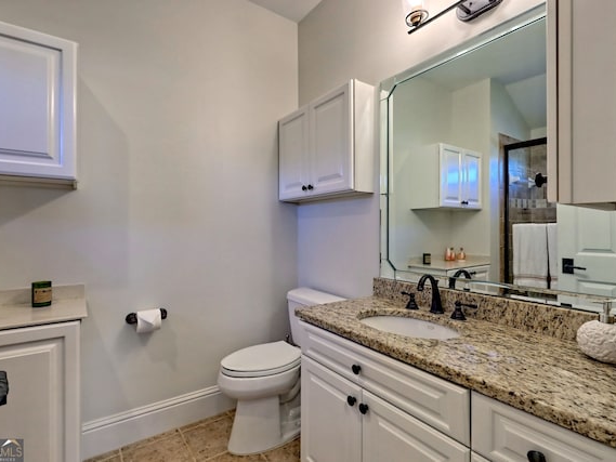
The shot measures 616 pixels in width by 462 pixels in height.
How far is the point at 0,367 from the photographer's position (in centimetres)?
113

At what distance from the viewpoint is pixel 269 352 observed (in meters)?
1.91

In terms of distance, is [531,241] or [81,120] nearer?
[531,241]

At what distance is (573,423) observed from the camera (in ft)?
2.21

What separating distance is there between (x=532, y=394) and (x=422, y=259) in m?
0.97

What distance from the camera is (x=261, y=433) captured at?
1.74 meters

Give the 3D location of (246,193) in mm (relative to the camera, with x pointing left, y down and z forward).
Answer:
(438, -268, 2227)

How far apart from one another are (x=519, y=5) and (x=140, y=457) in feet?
9.03

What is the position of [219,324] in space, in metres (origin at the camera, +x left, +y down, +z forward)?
(0.60, 0.62, 2.12)

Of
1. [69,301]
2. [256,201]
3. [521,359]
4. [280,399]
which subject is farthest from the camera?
[256,201]

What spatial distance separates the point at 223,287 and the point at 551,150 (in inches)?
73.8

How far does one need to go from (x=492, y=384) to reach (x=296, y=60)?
245 cm

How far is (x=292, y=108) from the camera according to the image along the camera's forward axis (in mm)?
2451

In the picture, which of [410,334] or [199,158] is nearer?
[410,334]

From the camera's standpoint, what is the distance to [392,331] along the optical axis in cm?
150

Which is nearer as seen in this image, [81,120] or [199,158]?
[81,120]

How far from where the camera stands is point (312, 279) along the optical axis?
231cm

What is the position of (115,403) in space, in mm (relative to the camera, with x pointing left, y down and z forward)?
(1084, 966, 1756)

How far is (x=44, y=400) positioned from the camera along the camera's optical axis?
47.3 inches

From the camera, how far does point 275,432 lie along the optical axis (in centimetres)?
178

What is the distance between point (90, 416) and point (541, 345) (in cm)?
213

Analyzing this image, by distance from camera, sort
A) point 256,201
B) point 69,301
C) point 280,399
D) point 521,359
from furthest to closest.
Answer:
point 256,201
point 280,399
point 69,301
point 521,359

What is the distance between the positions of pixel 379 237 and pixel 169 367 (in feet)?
4.91
